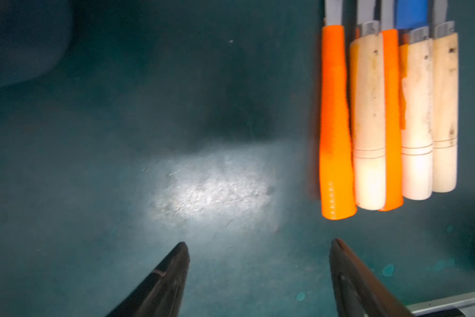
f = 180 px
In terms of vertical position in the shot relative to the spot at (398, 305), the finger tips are further up.
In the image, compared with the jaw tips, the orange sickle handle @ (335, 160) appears higher.
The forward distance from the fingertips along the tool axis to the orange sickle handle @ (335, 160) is 3 in.
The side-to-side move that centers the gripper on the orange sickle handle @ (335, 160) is 3 in to the right.
